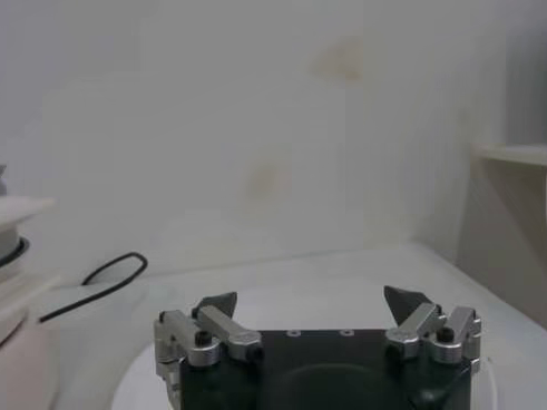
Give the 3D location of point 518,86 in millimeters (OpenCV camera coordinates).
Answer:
(433, -210, 623)

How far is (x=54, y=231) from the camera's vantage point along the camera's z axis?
61.9cm

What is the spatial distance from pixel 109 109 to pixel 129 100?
0.112 feet

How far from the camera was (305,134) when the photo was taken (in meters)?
0.613

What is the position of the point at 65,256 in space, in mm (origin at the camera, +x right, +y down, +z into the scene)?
(-347, 87, 629)

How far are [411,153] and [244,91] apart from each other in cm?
30.4

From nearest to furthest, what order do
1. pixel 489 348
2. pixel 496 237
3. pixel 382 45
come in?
pixel 489 348 < pixel 382 45 < pixel 496 237

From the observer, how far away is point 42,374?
0.332 meters

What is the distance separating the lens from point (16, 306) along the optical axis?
25.8 cm

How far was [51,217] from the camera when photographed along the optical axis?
2.017 ft

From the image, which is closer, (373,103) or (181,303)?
(181,303)

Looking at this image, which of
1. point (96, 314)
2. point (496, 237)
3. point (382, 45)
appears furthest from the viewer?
point (496, 237)

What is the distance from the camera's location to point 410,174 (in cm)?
63.8

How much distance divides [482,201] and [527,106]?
184 millimetres

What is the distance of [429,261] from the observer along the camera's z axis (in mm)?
562

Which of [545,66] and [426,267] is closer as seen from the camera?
[426,267]

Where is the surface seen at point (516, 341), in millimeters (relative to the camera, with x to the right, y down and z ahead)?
(238, 134, 341)

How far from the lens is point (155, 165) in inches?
23.93

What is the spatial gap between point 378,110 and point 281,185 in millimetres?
207

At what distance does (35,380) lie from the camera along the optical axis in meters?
0.317

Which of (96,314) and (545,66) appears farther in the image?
(545,66)

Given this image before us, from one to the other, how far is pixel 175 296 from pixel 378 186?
380 mm

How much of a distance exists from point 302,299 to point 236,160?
0.257m
